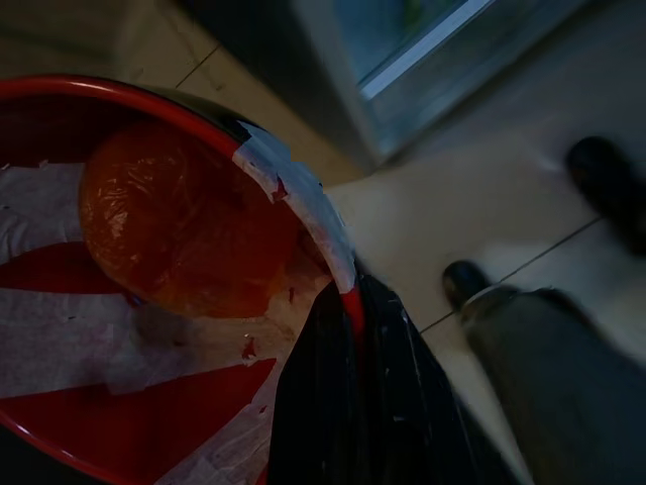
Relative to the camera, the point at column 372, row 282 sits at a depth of 8.9 cm.
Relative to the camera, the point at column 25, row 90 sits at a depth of 7.2 cm.
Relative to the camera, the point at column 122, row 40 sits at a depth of 88.5 cm.
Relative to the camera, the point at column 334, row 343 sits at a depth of 7.6 cm.
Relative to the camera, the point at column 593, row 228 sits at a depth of 57.8 cm.
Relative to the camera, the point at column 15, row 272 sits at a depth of 12.8 cm.
